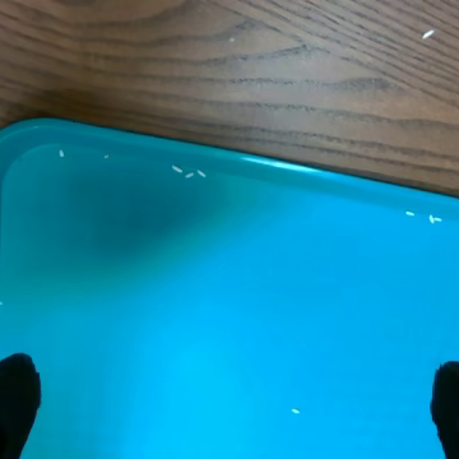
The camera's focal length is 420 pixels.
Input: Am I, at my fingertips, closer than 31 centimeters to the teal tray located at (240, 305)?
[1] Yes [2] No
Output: [1]
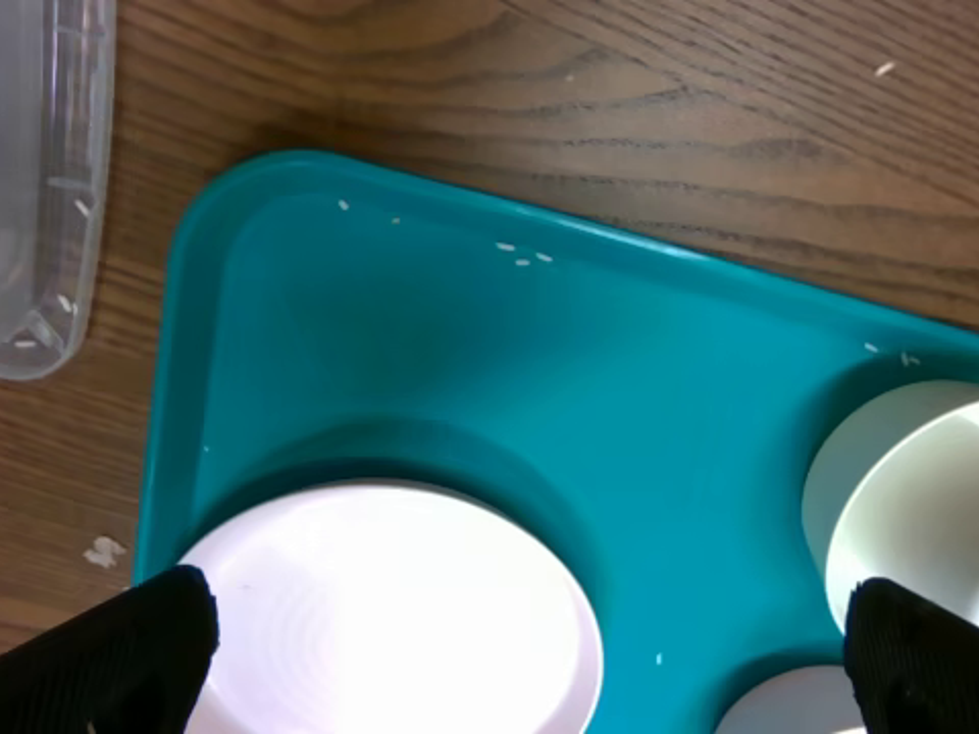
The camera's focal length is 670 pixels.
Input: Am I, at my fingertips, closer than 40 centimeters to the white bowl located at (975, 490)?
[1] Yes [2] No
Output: [1]
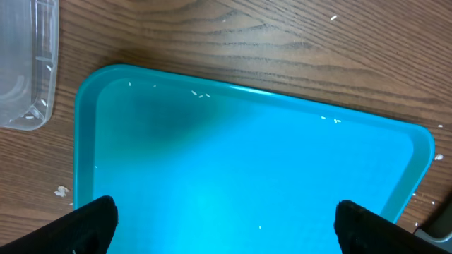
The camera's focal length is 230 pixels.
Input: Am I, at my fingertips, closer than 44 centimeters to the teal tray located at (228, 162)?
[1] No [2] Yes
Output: [2]
